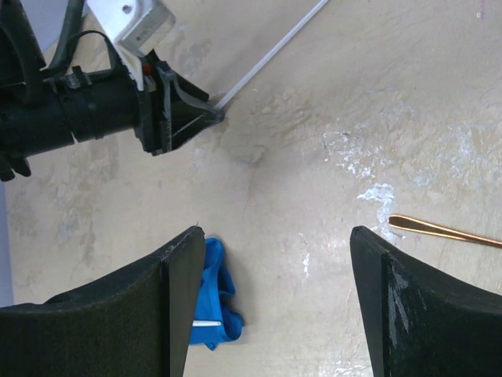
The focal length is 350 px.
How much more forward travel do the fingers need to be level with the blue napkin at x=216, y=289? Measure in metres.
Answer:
0.067m
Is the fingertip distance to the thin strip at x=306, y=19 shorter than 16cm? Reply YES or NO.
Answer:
NO
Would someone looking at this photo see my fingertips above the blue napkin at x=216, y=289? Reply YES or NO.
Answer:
YES
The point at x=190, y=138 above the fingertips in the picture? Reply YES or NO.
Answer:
YES
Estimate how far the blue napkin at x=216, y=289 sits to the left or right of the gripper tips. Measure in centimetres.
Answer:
6.5cm left
